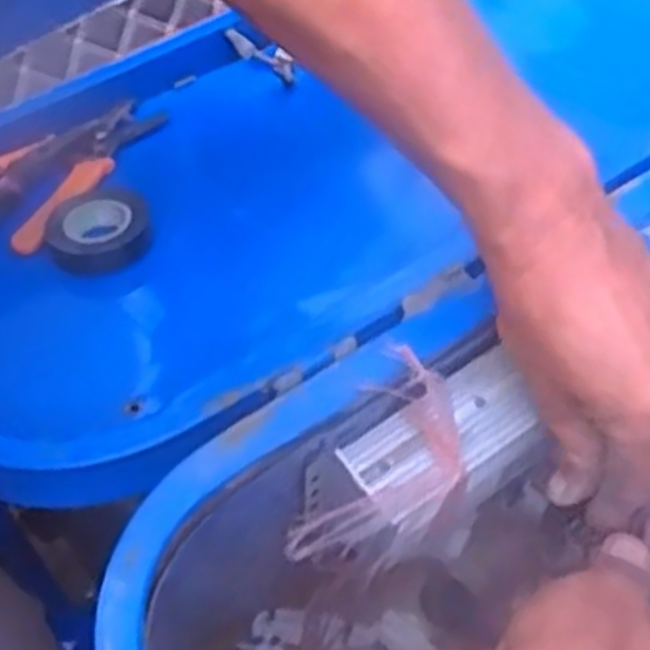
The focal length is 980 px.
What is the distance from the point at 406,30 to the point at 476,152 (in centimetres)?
5.7

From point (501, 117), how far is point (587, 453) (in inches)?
5.97

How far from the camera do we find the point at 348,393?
43.1 centimetres

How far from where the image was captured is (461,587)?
66.9cm

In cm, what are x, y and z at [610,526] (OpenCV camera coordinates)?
(12.4, 8.8, 46.8)

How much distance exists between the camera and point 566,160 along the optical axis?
1.383ft

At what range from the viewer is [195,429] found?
0.422m

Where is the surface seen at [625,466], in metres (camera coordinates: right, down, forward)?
(0.122, 0.058, 0.437)

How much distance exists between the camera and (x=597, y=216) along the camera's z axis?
0.426 m

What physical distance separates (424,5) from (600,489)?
223 millimetres

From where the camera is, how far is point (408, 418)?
464mm

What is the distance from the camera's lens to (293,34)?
1.360 ft

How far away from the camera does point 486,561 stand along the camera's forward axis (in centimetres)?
67.1

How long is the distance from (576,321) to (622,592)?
0.346ft

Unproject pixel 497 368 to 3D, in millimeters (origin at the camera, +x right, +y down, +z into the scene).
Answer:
(78, 19, 477)

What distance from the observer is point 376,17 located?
396 millimetres

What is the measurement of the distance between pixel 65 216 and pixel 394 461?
0.762 feet

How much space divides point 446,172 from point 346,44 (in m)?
0.068
